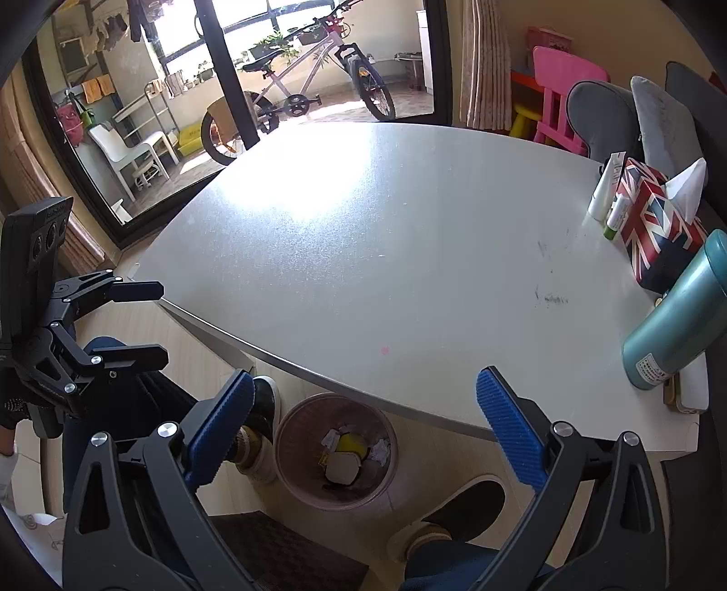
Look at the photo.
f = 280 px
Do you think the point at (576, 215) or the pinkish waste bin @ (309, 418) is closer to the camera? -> point at (576, 215)
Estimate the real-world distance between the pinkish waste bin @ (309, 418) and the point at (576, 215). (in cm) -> 56.5
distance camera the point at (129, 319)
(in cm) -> 96.4
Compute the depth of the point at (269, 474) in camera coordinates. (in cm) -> 52.7
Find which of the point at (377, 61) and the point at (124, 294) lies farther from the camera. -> point at (377, 61)
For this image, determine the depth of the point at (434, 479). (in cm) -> 50.9
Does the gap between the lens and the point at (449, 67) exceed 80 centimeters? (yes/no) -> yes
